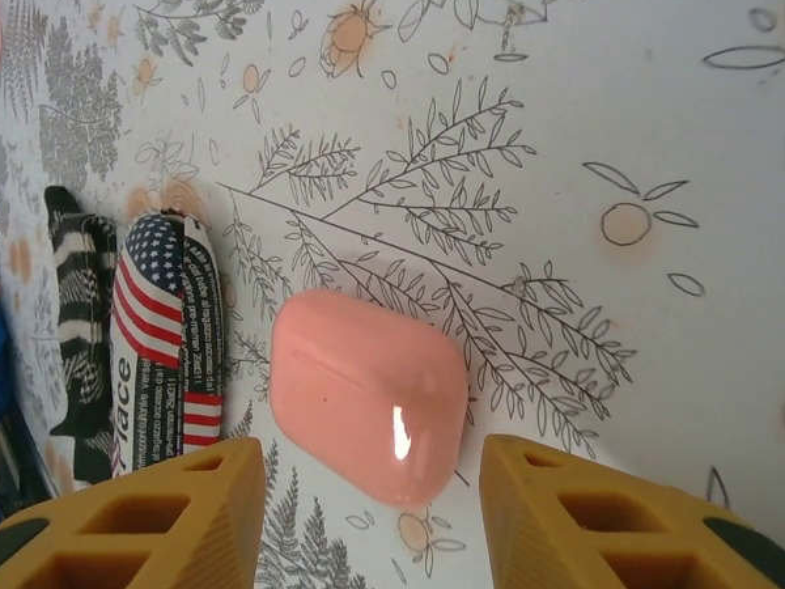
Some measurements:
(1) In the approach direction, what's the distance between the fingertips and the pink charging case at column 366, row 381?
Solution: ~0.9in
